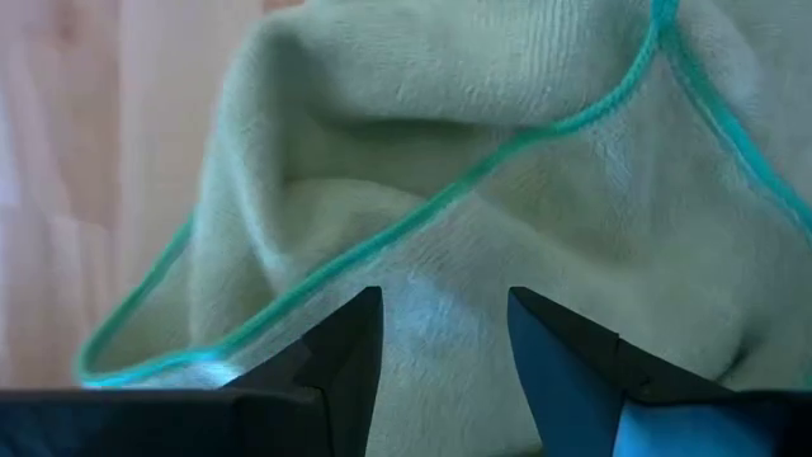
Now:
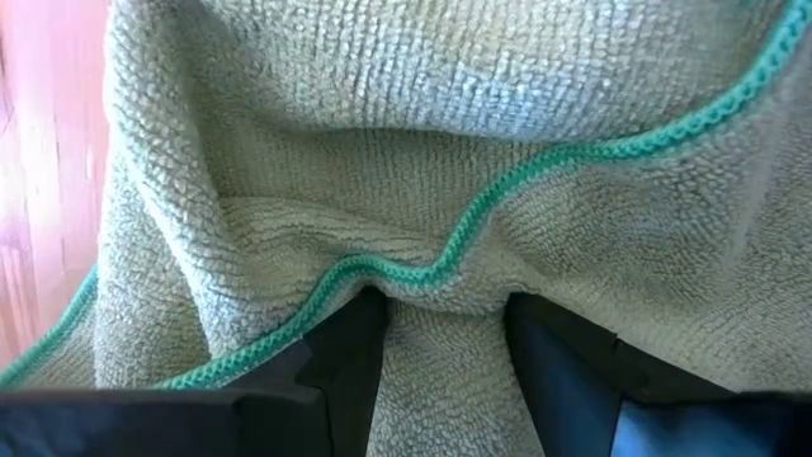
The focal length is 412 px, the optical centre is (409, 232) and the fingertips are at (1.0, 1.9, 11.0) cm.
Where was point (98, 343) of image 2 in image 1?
[195, 281]
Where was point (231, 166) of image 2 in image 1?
[301, 155]
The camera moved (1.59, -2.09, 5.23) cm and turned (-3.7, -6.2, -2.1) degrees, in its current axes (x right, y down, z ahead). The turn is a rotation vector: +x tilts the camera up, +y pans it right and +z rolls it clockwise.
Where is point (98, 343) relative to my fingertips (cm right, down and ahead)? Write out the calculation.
Same point in image 1: (195, 281)
Lens distortion: small
Without the rotation = (195, 281) rotated by (3.7, 6.2, 2.1) degrees = (249, 246)
Shift in x = 249 - 98 = 151 px
Pixels from centre = 249 - 409 = -160 px
Depth = (focal length · move right - pixels from centre · move ahead) / shift = (412 · 1.59 - (-160) · 5.23) / 151 = (655.08 - (-836.8)) / 151 = 1491.88 / 151 = 9.9 cm
Right of the camera ≈ -7.6 cm
Down from the camera ≈ 2.7 cm
From the fingertips = (right, down, depth) - fingertips = (-7.6, 2.7, 9.9) - (1.0, 1.9, 11.0) = (-8.6, 0.8, -1.1) cm
Is that point where the fingertips would close? no
